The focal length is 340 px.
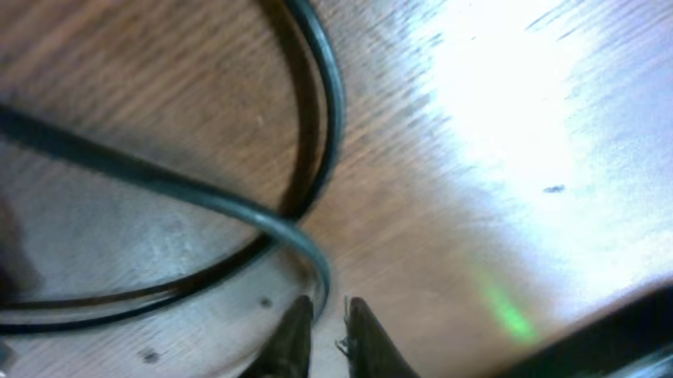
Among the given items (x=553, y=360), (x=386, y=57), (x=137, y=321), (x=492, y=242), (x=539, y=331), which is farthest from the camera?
(x=553, y=360)

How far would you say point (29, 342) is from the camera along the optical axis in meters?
0.08

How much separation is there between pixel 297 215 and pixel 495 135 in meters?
0.05

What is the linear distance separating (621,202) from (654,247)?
0.07 meters

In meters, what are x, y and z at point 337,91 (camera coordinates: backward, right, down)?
(-0.062, 0.001, -0.018)

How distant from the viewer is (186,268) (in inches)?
3.24

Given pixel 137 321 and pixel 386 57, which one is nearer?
pixel 386 57

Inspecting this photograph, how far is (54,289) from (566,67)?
4.91 inches

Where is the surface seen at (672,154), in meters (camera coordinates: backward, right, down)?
(-0.115, 0.115, -0.011)

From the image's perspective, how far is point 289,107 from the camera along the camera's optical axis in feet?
0.21

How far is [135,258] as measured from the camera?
0.249ft

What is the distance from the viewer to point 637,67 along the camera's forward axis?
0.274 feet

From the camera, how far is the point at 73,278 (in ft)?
0.24

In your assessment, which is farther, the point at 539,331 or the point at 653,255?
the point at 539,331

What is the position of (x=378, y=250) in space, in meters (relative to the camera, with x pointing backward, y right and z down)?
(-0.101, 0.013, 0.018)

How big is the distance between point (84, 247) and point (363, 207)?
0.203 ft

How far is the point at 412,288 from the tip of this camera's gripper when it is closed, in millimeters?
38

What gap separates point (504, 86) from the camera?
7.5cm

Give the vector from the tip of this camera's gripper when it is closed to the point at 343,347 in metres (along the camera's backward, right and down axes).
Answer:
(-0.037, 0.004, 0.027)

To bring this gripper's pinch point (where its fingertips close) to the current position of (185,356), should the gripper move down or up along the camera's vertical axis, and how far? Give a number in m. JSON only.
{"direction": "down", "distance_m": 0.018}

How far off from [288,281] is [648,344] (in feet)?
0.80

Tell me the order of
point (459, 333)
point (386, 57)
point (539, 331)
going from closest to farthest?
point (386, 57), point (459, 333), point (539, 331)

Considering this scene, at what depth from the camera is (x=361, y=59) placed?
0.203ft

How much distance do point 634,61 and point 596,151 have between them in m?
0.03

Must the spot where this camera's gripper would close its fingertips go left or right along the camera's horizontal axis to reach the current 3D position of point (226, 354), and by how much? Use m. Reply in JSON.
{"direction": "left", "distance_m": 0.035}

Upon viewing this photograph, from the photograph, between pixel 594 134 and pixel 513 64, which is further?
pixel 594 134

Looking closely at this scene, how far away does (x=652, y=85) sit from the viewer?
3.52 inches
